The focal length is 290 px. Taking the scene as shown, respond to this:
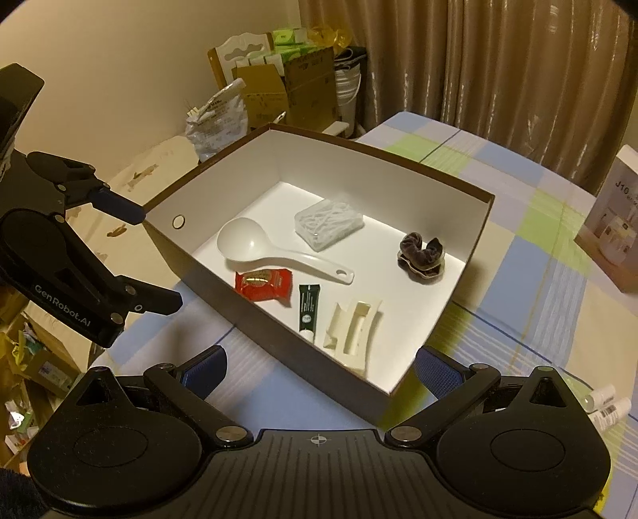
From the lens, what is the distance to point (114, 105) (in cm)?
98.5

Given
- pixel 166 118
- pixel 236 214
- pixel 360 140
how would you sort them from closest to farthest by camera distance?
pixel 236 214
pixel 360 140
pixel 166 118

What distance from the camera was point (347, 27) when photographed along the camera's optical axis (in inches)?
48.07

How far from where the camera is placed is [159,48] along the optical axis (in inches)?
37.68

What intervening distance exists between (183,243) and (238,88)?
79.2 centimetres

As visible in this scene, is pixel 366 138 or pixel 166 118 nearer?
pixel 366 138

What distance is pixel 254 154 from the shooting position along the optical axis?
0.397m

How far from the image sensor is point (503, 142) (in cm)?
119.6

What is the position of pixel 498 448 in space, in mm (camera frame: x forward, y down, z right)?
(47, 36, 39)

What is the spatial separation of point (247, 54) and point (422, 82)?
85.6cm

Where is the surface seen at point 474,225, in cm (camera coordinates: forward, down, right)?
(30.9, -5.8, 18.5)

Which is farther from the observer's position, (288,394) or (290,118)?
(290,118)

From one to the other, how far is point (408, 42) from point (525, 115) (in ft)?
2.170

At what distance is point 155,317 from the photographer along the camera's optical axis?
335 millimetres

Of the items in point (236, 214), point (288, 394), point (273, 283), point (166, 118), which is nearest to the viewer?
point (288, 394)

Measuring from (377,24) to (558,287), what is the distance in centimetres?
151.6

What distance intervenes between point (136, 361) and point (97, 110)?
1311mm

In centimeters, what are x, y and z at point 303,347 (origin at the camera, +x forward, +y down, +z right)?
(20.2, 4.9, -0.7)

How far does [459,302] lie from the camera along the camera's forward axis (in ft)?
1.031

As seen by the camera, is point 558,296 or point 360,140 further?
point 360,140

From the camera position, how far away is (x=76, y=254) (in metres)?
0.151

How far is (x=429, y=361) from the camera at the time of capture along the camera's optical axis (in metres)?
0.109

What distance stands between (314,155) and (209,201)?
0.157m
